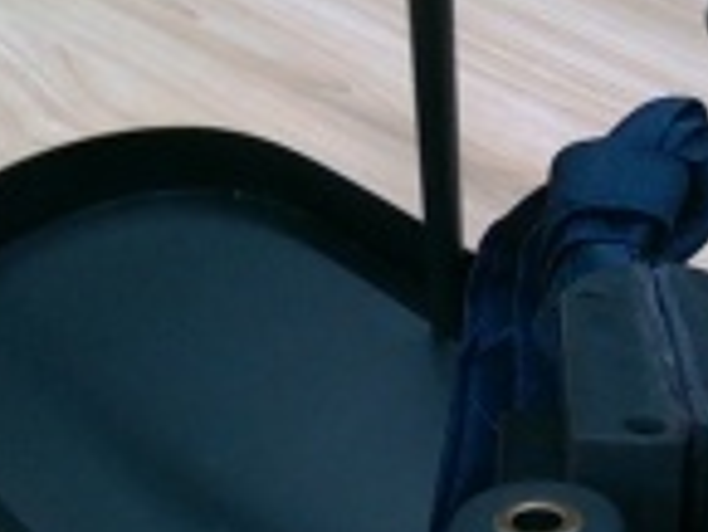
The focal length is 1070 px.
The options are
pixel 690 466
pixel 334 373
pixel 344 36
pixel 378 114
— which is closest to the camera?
pixel 690 466

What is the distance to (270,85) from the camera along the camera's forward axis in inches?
18.82

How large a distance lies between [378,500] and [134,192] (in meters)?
0.17

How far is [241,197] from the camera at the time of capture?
0.41 m

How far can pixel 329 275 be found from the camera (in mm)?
378

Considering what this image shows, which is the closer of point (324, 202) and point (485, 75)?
point (324, 202)

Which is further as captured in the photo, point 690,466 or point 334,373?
point 334,373

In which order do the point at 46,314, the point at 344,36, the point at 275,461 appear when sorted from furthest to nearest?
the point at 344,36 > the point at 46,314 > the point at 275,461

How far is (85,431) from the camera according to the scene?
340mm

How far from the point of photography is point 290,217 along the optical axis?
401mm

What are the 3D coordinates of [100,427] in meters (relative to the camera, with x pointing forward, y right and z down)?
(0.341, -0.075, 0.049)

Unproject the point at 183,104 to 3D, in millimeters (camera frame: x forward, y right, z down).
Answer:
(473, -69, -67)

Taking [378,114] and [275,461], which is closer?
[275,461]

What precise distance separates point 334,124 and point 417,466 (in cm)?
18.3

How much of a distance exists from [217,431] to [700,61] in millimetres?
276

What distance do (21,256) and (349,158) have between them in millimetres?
124

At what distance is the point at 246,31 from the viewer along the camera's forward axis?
1.678 ft

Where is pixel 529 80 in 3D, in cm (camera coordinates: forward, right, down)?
(46.4, 7.8, -8.1)

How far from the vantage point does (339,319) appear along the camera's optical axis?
363 millimetres

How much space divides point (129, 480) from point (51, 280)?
0.10m

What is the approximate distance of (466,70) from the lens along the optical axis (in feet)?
1.56

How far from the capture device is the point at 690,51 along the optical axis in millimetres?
471

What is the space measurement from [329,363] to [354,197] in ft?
0.20
